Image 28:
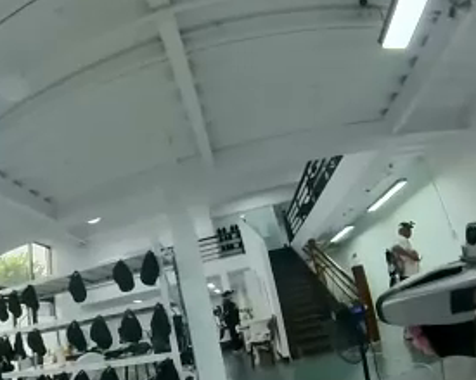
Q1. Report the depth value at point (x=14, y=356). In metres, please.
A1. 1.44 metres

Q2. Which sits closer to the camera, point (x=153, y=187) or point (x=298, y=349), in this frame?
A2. point (x=153, y=187)

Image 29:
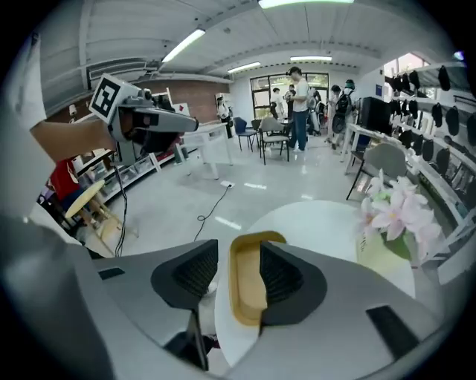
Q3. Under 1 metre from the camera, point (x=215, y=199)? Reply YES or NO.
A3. NO

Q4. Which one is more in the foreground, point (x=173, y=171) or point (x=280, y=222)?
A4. point (x=280, y=222)

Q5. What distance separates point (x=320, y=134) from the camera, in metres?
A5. 3.28 metres

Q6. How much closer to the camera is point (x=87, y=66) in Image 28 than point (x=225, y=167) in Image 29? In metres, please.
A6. 0.54 metres

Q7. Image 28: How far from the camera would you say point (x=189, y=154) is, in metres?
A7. 2.70 metres

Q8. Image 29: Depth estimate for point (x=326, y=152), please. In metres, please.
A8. 2.10 metres

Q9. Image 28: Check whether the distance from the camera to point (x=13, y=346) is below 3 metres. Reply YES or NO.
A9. YES

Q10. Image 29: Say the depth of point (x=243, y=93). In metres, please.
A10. 4.28 metres

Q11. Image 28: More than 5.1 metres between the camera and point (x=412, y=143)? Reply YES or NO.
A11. NO

